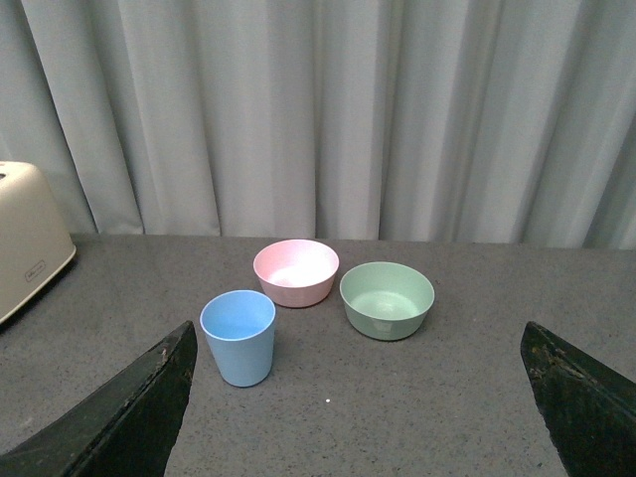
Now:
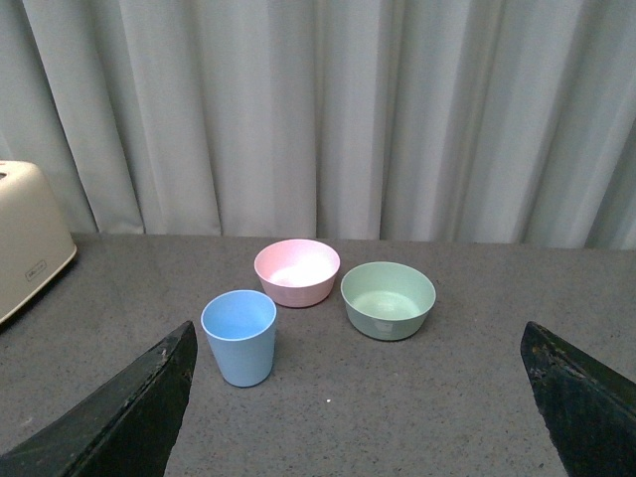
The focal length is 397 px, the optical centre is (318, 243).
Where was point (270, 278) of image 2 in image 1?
[269, 278]
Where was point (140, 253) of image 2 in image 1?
[139, 254]
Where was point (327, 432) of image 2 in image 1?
[326, 432]
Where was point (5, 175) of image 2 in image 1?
[4, 176]
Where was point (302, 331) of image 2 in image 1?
[301, 331]
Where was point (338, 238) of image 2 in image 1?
[337, 238]
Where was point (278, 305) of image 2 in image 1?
[277, 305]
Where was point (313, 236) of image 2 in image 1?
[312, 236]
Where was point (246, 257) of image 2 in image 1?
[246, 258]
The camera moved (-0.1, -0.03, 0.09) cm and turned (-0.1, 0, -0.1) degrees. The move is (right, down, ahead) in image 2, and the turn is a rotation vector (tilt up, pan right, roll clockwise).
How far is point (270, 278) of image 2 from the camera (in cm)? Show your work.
In image 1: (269, 278)
Lens distortion: small
Corrected for the turn = (269, 278) rotated by (0.1, 0, 0.1) degrees = (269, 277)
Shift in x = 269 - 270 = -1 px, too small to triangulate
Estimated depth ≈ 58.7 cm
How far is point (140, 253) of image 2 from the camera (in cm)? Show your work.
In image 1: (139, 254)
Lens distortion: small
Corrected for the turn = (139, 254) rotated by (0.1, 0, 0.1) degrees = (139, 253)
Shift in x = 139 - 140 = -1 px, too small to triangulate
Estimated depth ≈ 66.3 cm
